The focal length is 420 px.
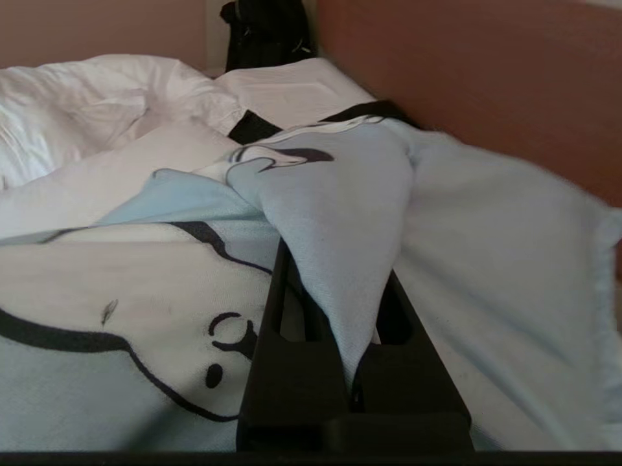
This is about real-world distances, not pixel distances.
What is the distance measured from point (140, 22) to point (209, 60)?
1.146ft

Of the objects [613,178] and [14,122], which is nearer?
[613,178]

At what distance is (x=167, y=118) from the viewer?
46.70 inches

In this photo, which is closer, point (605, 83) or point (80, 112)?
point (605, 83)

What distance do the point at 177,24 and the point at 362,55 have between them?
1181 mm

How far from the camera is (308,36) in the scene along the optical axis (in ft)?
5.273

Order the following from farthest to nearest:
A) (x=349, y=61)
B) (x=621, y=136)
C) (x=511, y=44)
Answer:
(x=349, y=61)
(x=511, y=44)
(x=621, y=136)

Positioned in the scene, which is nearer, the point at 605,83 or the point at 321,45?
the point at 605,83

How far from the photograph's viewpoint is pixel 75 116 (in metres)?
1.050

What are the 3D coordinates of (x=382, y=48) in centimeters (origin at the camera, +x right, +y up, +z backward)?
(18.3, 47.7, -108.5)

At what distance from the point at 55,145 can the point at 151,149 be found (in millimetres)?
290

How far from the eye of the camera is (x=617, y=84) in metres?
0.529

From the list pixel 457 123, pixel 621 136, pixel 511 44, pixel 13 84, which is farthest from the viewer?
pixel 13 84

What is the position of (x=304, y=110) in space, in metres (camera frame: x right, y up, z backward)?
(-0.020, 0.352, -1.199)

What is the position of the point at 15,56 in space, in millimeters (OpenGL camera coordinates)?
(-1306, 781, -1786)

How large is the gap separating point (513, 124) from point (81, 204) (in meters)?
0.707

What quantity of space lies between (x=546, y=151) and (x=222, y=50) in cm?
174.2

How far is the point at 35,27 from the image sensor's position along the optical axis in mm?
1758

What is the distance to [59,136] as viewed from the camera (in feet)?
2.868

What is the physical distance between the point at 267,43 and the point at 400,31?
28.75 inches

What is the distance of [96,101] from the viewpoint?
1.236 m

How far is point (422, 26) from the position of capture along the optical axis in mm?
899

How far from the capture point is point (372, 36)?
1.127 meters
